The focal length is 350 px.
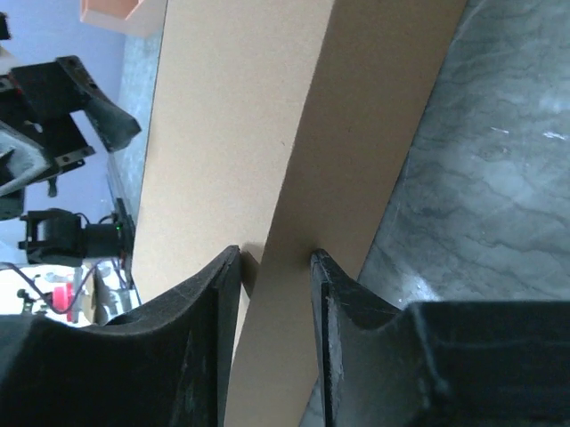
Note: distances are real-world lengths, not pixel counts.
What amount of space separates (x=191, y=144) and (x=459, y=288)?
15.2 cm

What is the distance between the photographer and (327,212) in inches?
5.66

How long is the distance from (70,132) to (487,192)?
361 millimetres

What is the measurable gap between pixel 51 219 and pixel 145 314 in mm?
591

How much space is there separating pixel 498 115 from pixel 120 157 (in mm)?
732

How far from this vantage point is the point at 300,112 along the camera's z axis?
119 mm

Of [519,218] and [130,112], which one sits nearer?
[519,218]

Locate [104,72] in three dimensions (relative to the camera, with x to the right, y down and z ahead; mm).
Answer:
(-389, -288, 720)

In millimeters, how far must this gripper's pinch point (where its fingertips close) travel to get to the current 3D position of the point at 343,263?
32

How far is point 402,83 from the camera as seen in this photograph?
0.135 meters

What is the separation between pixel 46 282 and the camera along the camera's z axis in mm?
1360

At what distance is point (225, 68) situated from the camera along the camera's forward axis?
0.164 m

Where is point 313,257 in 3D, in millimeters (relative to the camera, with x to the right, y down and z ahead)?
(9, 18, 136)

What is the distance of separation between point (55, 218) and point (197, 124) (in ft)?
1.622

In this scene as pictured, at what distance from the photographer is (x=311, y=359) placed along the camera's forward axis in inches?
7.26

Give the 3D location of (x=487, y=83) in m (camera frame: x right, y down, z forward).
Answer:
(0.071, -0.047, 0.126)

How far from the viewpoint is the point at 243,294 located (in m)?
0.146

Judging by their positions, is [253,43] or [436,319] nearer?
[436,319]

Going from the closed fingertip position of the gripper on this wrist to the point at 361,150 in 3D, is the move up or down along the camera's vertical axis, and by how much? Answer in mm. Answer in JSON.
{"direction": "up", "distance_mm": 41}

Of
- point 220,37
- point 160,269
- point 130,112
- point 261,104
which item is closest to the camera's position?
point 261,104

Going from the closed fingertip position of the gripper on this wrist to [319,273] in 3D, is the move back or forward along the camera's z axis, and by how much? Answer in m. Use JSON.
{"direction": "back", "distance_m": 0.033}

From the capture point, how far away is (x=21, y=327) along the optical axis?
0.110ft

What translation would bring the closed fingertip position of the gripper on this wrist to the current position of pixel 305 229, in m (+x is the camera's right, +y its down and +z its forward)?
(0.009, -0.009, -0.008)

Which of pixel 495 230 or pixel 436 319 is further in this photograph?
pixel 495 230

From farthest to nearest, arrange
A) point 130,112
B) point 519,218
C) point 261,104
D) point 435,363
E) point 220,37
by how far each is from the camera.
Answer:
1. point 130,112
2. point 220,37
3. point 261,104
4. point 519,218
5. point 435,363

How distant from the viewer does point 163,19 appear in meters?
0.446

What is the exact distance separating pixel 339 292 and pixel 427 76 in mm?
98
